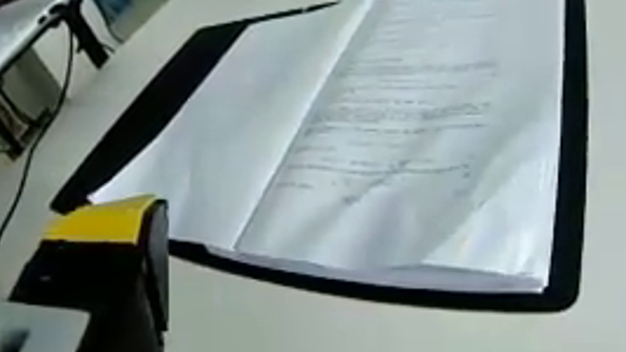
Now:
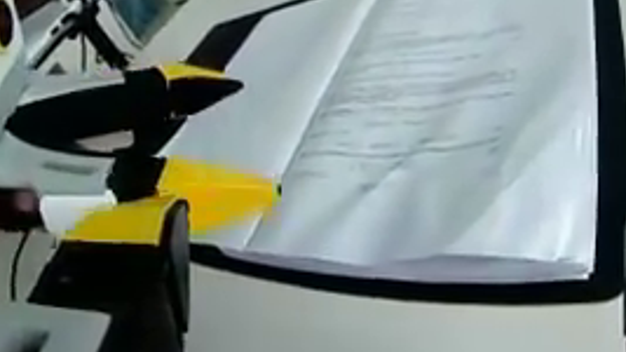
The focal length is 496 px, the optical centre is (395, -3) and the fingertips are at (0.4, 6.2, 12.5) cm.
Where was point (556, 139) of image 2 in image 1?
[523, 169]
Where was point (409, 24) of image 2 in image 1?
[392, 51]
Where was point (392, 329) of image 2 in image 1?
[371, 328]
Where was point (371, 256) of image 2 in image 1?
[352, 262]
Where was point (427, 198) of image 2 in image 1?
[405, 213]
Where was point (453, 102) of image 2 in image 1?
[431, 128]
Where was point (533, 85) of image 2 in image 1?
[504, 119]
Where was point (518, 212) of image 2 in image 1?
[486, 231]
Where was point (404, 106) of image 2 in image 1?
[385, 129]
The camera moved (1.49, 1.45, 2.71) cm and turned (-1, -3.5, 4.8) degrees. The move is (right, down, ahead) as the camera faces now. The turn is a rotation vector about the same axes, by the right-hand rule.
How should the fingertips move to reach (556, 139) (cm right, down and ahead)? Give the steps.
In image 1: (523, 169)
Lens distortion: large, but it mostly cancels out here
Corrected for the turn = (523, 169) rotated by (1, 3.5, -4.8) degrees = (569, 150)
Parallax in x = 569 − 556 = 13 px
Pixels from centre = 569 − 395 = 174 px
Depth = (focal length × move right − pixels from centre × move ahead) / parallax = (496 × 1.49 − 174 × 2.71) / 13 = (739.04 − 471.54) / 13 = 267.5 / 13 = 20.6 cm
Right of the camera ≈ 7.1 cm
Down from the camera ≈ 6.3 cm
From the fingertips = (right, down, depth) − fingertips = (7.1, 6.3, 20.6) − (0.4, 6.2, 12.5) = (6.7, 0.1, 8.1) cm
Would the fingertips close on that exact spot? no
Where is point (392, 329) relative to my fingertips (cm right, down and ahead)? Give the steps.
In image 1: (371, 328)
Lens distortion: large, but it mostly cancels out here
Corrected for the turn = (371, 328) rotated by (1, 3.5, -4.8) degrees = (428, 315)
Parallax in x = 428 − 392 = 36 px
Pixels from centre = 428 − 395 = 33 px
Depth = (focal length × move right − pixels from centre × move ahead) / parallax = (496 × 1.49 − 33 × 2.71) / 36 = (739.04 − 89.43) / 36 = 649.61 / 36 = 18.0 cm
Right of the camera ≈ -0.1 cm
Down from the camera ≈ 14.4 cm
From the fingertips = (right, down, depth) − fingertips = (-0.1, 14.4, 18.0) − (0.4, 6.2, 12.5) = (-0.5, 8.2, 5.5) cm
Would the fingertips close on that exact spot? no
